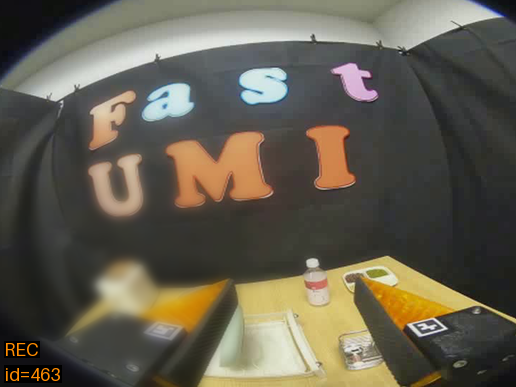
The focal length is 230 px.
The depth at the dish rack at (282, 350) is 400 mm.
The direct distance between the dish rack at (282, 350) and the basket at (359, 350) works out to 180 mm.
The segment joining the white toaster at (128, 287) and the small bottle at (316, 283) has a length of 540 mm.
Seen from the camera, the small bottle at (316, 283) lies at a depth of 519 mm.
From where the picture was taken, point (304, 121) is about 772 mm away.
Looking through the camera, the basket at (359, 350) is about 299 mm away.
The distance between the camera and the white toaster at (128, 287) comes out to 561 mm.
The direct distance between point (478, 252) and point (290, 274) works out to 812 mm.
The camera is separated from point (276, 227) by 790 mm.
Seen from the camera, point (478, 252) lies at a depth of 611 mm.
